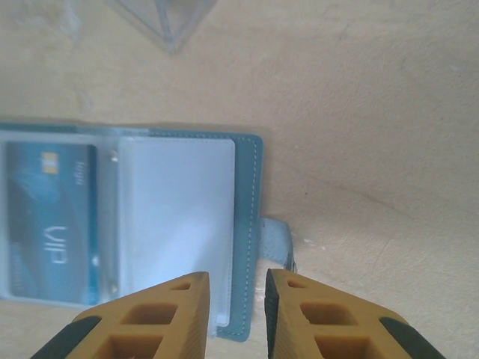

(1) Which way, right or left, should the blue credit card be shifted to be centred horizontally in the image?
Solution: right
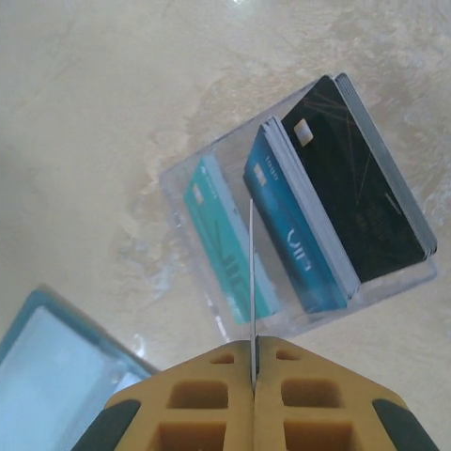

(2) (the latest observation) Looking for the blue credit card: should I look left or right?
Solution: right
